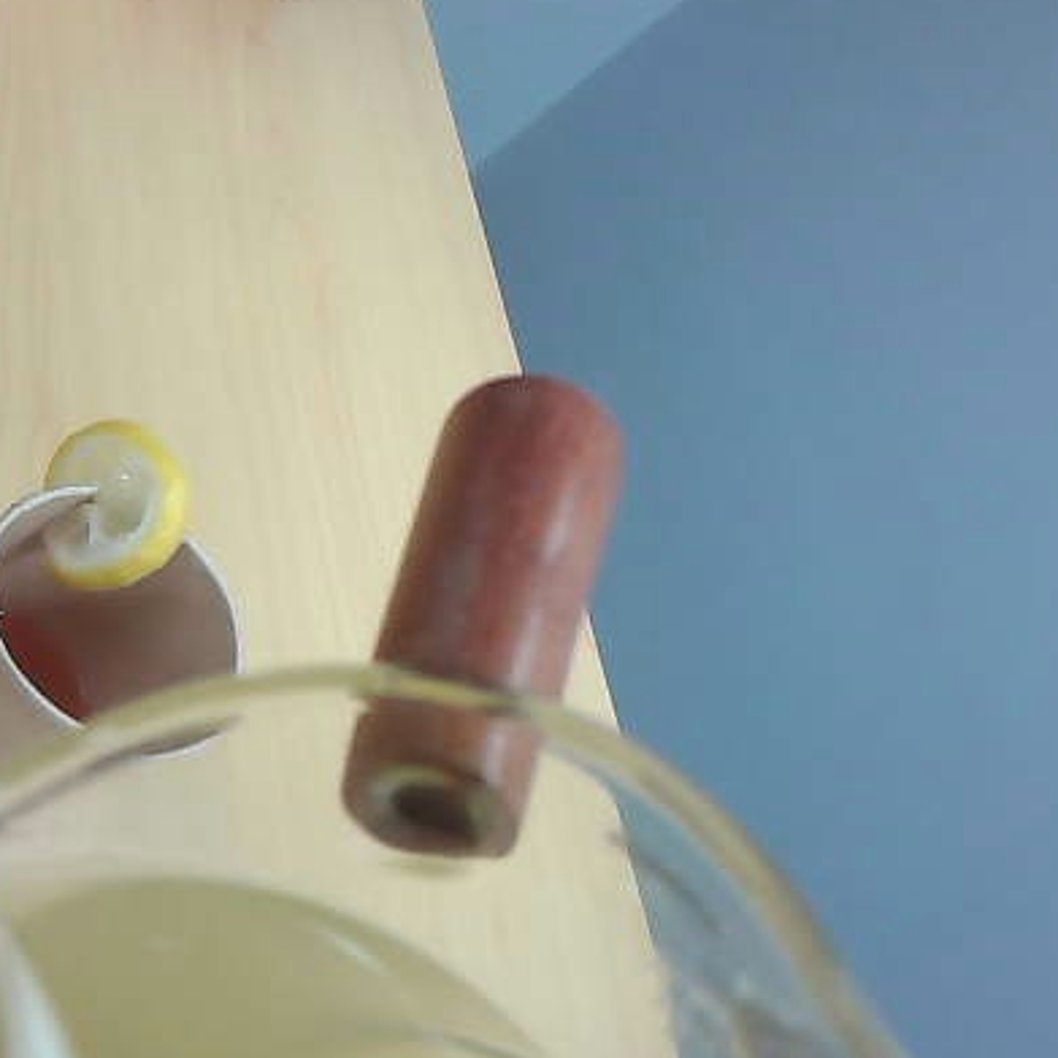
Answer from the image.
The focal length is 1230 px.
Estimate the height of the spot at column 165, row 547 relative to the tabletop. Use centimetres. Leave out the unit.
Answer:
10.0
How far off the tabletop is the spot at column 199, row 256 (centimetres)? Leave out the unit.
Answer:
0.0
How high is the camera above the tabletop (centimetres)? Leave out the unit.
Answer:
32.5
